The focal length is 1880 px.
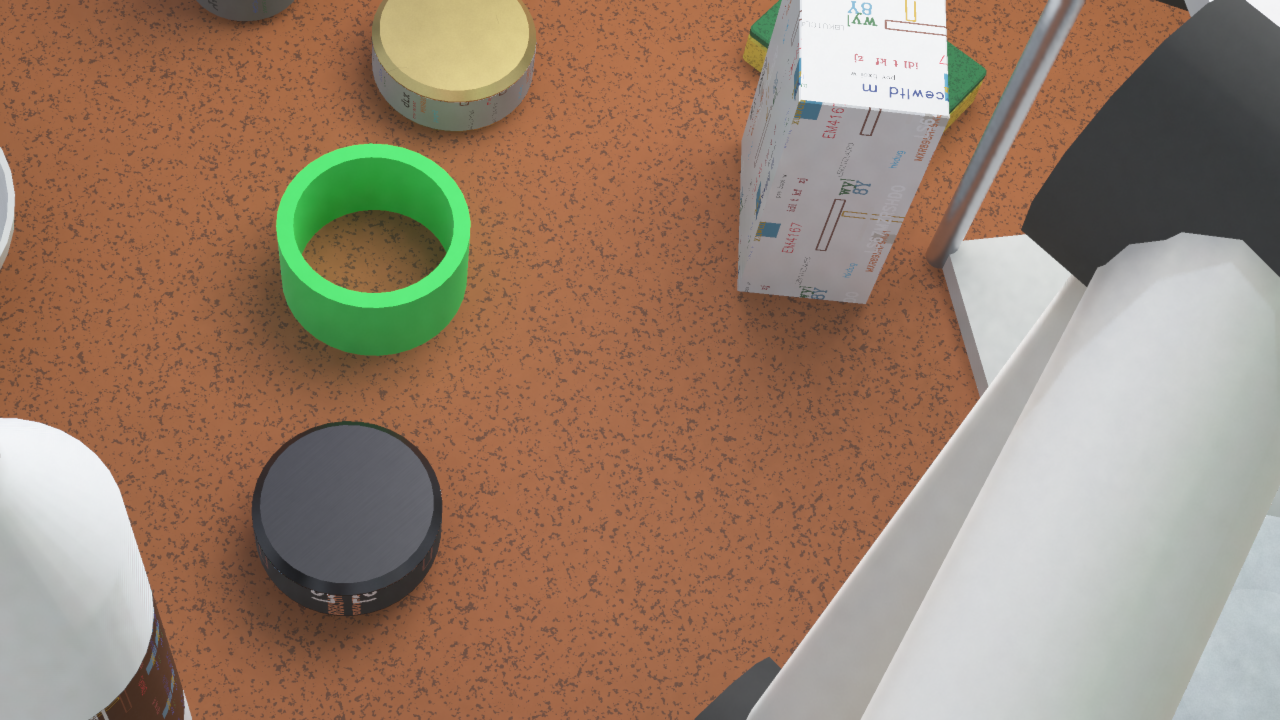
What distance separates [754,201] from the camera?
0.925m

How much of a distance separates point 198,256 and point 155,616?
0.936 ft

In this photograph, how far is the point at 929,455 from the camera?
0.927 meters

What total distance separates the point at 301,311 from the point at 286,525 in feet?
0.397

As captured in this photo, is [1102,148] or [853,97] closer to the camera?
[1102,148]

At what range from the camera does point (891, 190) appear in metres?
0.869

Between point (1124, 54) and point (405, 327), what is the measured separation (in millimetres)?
446

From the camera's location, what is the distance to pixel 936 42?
835 mm

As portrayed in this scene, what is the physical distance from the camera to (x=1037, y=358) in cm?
44.9

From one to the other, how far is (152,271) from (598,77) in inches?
10.14

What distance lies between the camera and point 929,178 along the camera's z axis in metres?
1.005

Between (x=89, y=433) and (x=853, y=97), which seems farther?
(x=89, y=433)

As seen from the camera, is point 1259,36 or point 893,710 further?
point 1259,36

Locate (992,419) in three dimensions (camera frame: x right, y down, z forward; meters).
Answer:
(0.088, 0.015, 0.468)

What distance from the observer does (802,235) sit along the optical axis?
2.977 feet

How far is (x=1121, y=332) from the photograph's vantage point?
1.250 ft

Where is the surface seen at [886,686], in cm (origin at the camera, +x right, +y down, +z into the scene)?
(4.8, 6.4, 36.7)

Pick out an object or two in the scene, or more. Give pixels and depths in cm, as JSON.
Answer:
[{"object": "can", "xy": [347, 518], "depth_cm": 83.9}]
